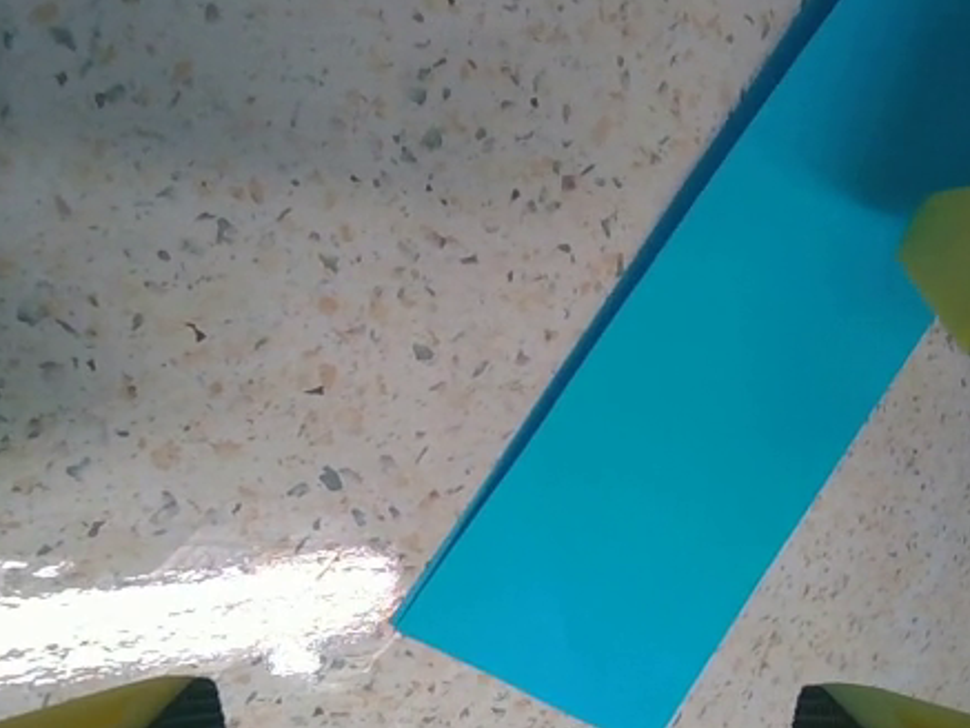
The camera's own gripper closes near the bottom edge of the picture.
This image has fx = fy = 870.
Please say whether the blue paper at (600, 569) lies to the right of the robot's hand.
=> yes
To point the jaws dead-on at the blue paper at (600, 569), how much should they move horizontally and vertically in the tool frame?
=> right 2.0 cm and down 4.7 cm
